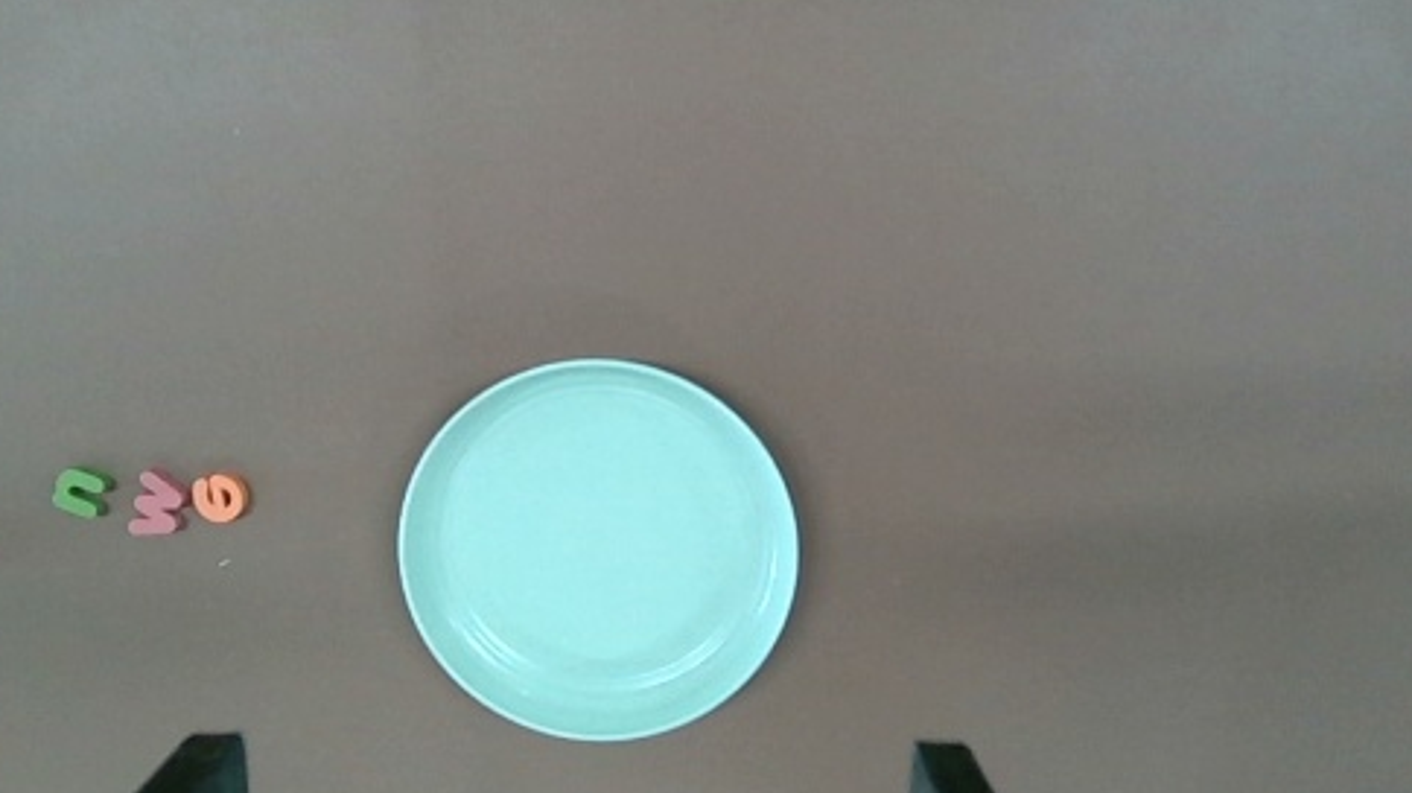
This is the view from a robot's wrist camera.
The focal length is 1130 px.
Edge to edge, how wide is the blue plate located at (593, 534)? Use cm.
It measures about 19.7 centimeters.
